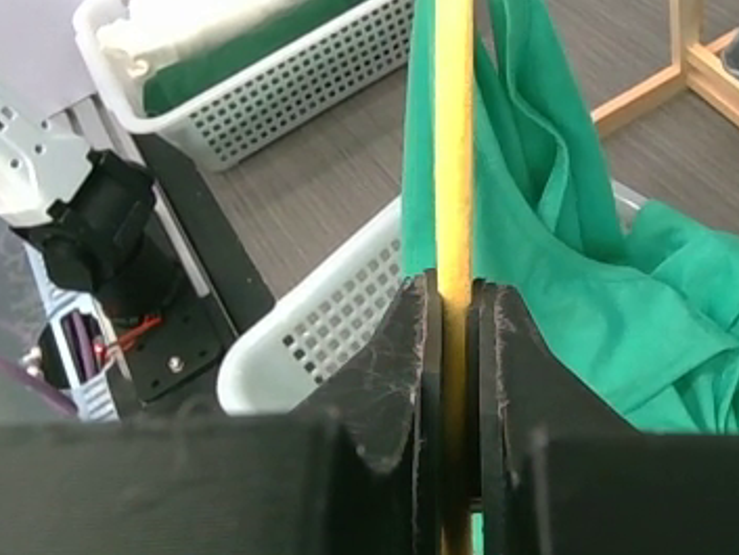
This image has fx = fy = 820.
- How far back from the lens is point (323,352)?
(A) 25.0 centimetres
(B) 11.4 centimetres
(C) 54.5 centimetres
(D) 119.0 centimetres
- C
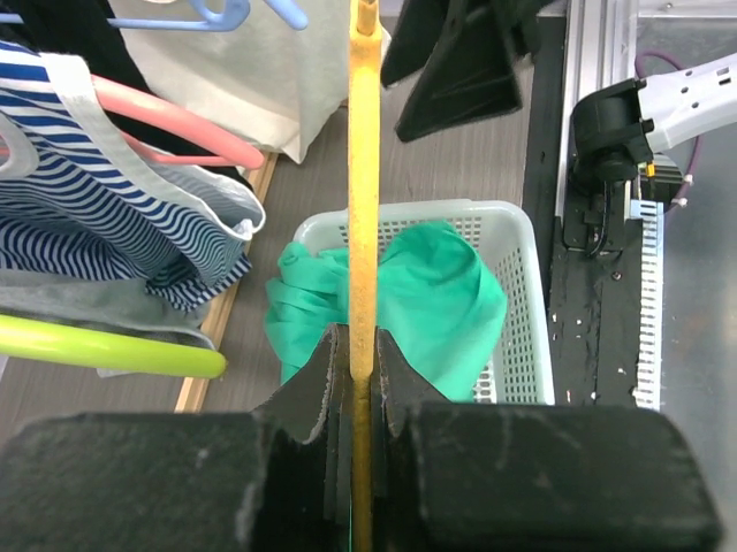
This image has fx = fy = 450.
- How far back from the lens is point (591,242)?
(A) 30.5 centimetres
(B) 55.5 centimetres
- B
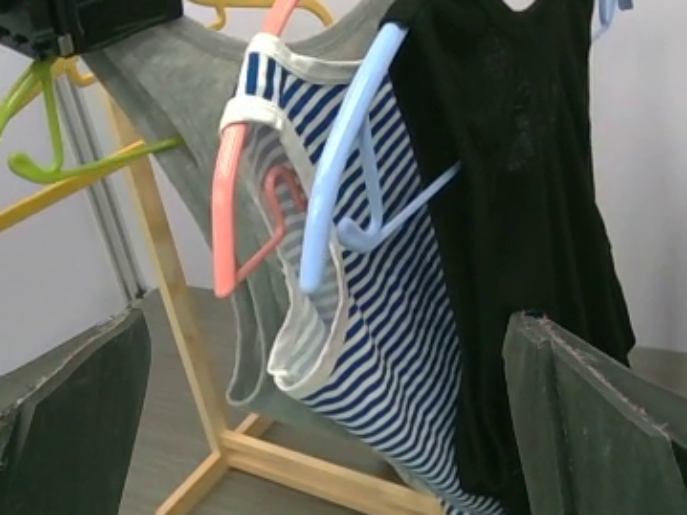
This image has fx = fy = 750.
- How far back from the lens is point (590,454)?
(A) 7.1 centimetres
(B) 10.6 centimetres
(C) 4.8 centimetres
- B
